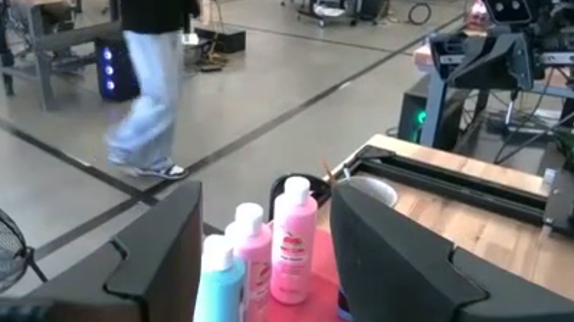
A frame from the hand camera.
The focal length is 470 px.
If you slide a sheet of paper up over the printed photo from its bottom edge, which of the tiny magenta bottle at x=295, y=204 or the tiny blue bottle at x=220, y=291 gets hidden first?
The tiny blue bottle.
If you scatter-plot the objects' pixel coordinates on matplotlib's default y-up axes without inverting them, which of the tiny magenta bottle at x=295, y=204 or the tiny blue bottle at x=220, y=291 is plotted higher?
The tiny blue bottle.
